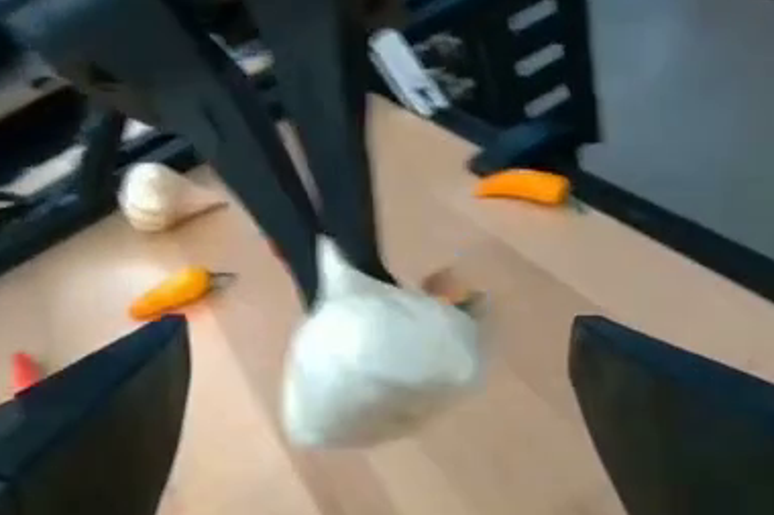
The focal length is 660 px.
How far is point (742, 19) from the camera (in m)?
1.872
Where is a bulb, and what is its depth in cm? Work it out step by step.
Location: (373, 355)
Endpoints: (291, 336), (472, 385)
Size in the image = √((472 − 291)² + (385 − 336)²) = 188 px
True size ≈ 3.2 cm
Depth = focal length × true size / size in the image = 660 × 3.2 / 188 = 11.2 cm
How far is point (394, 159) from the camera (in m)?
0.422
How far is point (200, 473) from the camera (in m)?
0.278
